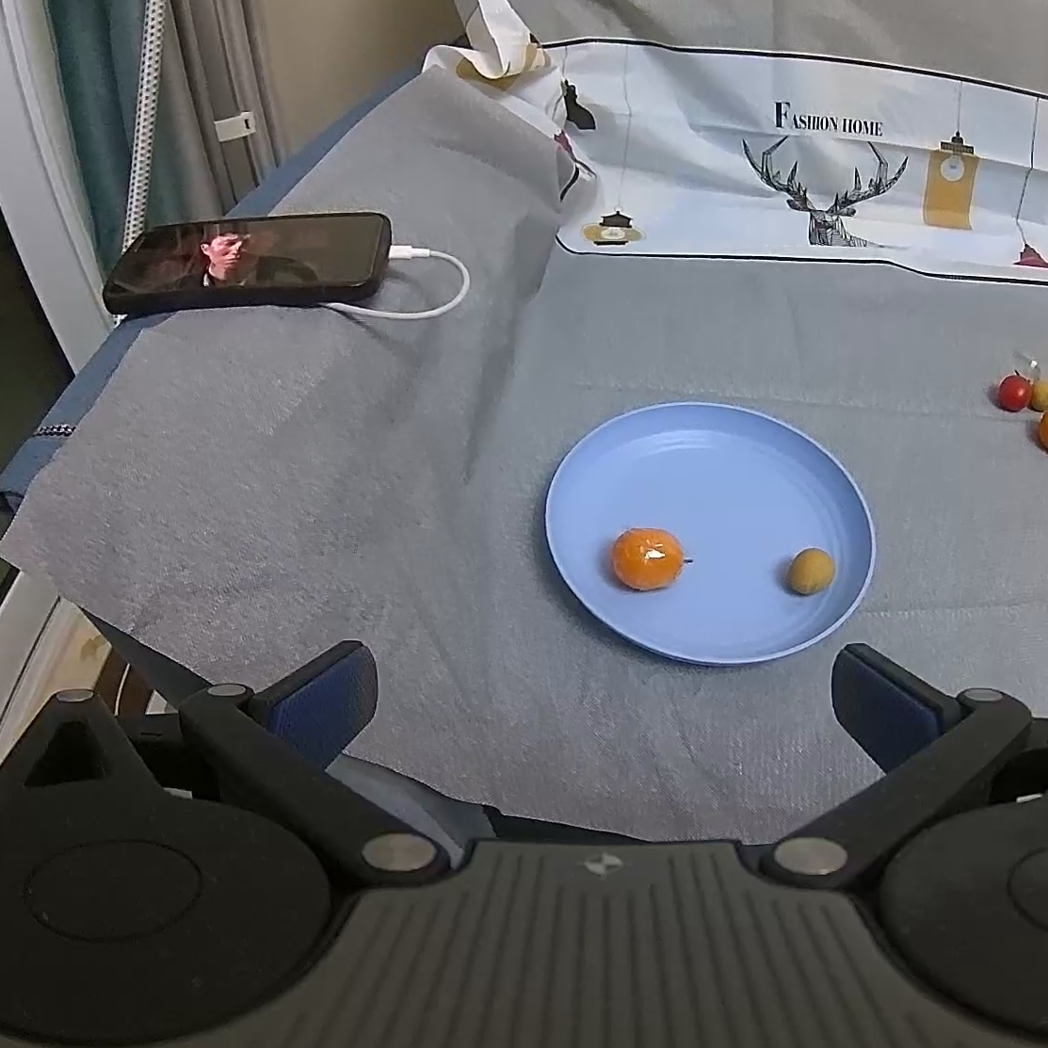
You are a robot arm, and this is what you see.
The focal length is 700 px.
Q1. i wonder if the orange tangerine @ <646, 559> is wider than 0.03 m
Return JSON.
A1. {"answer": true}

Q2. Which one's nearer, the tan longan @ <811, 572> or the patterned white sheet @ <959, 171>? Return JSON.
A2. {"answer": "tan longan"}

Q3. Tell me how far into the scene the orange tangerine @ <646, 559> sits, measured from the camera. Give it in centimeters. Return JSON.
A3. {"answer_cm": 38.3}

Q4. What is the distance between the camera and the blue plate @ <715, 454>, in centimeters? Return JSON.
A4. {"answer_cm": 46.8}

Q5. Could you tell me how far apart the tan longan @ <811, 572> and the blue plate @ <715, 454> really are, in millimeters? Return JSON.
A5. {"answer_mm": 114}

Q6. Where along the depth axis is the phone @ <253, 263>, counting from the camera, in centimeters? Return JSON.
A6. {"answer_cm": 32.5}

